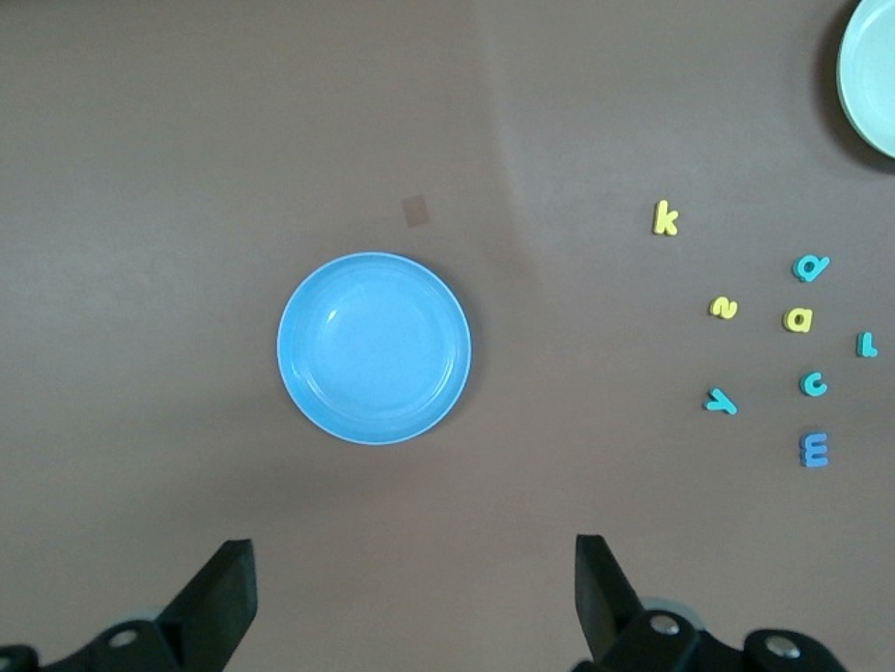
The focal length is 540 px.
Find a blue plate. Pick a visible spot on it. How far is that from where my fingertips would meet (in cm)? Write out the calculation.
Where the fingertips would meet: pixel (417, 547), depth ≈ 16.4 cm
Blue plate: pixel (374, 343), depth ≈ 57.0 cm
Ahead = object depth - fingertip depth = 57.0 - 16.4 = 40.6 cm
Right of the fingertips ≈ -7.1 cm
Down from the fingertips ≈ -6.1 cm
Distance = √(ahead² + right² + down²) = √(40.6² + (-7.1)² + (-6.1)²) = 41.7 cm
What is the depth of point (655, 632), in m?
0.102
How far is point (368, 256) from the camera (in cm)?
54.6
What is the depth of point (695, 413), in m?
0.584
